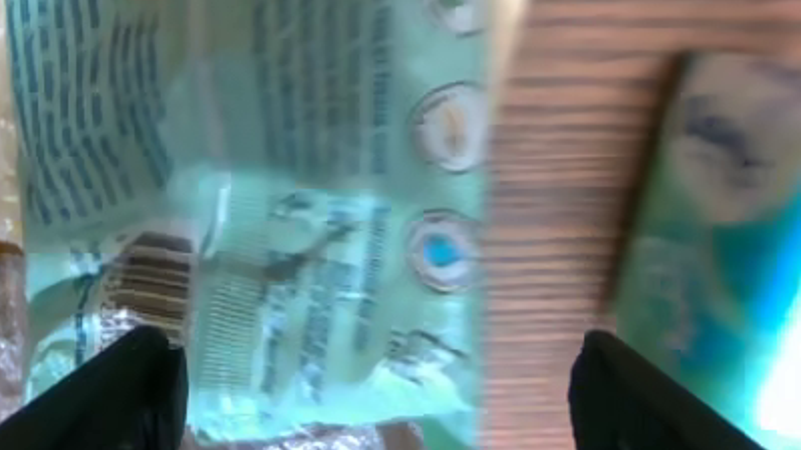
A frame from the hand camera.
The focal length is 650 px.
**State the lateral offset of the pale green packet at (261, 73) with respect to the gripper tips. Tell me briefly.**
Roughly 1.3 cm left.

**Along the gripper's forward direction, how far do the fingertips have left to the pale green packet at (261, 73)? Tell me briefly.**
The pale green packet at (261, 73): 1.3 cm.

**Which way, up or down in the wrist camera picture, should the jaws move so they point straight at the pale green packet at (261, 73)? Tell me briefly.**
Up in the wrist-cam view.

